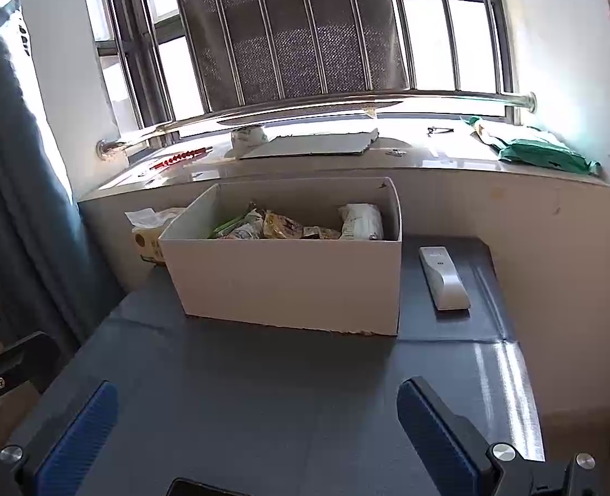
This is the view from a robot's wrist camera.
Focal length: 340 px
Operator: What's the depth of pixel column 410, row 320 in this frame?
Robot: About 38.7 centimeters
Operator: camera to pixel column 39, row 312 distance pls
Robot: About 64.4 centimeters
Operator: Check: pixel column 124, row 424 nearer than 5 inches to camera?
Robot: No
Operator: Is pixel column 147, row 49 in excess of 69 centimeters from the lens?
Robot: Yes
